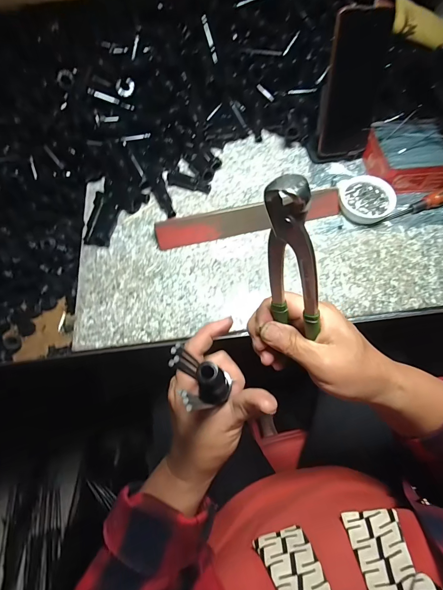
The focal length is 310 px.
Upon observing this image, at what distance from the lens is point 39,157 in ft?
1.473

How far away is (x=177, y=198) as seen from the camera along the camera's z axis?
1.508 feet

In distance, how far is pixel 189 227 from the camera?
42.4cm

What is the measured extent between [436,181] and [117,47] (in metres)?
0.520

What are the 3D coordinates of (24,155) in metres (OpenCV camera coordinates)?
(-0.282, -0.202, 0.446)

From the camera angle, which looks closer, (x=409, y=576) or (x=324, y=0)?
(x=409, y=576)

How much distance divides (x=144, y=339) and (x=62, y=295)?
0.138 metres

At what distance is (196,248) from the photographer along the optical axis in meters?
0.422

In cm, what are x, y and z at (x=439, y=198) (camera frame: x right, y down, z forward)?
(30.9, -13.7, 42.7)

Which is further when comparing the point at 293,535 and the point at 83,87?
the point at 83,87

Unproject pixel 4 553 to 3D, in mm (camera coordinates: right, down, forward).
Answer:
(-652, 778, 951)

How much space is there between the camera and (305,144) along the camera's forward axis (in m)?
0.501

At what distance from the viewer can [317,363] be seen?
0.777 ft

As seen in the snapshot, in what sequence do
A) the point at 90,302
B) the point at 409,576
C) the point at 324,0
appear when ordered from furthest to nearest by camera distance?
1. the point at 324,0
2. the point at 90,302
3. the point at 409,576

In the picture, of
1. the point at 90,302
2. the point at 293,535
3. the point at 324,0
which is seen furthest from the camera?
the point at 324,0

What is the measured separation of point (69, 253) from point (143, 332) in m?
0.163

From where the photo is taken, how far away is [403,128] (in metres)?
0.457

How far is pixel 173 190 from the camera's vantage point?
18.40 inches

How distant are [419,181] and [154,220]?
388mm

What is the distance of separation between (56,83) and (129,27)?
0.473 feet

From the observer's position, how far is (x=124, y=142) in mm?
455

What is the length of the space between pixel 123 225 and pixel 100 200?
47 mm
